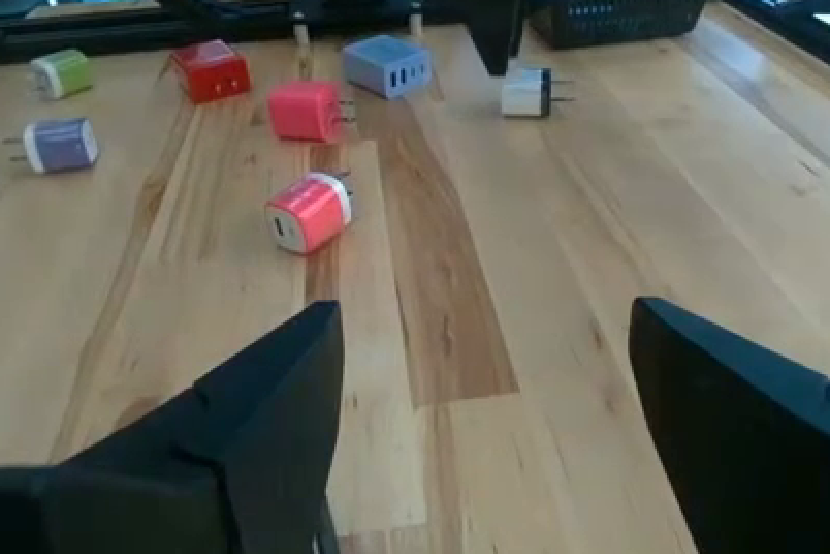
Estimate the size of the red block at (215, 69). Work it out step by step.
Real size ≈ 4.9 cm
Edges: (180, 78), (244, 62)
Size in the image = √((244 - 180)² + (78 - 62)²) = 66 px
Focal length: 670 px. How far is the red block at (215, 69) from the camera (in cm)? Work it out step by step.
Depth = focal length · real size / size in the image = 670 · 4.9 / 66 = 49.7 cm
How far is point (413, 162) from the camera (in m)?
0.429
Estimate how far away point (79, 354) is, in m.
0.300
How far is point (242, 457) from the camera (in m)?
0.063
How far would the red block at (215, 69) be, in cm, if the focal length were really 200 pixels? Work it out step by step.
Depth = focal length · real size / size in the image = 200 · 4.9 / 66 = 14.8 cm
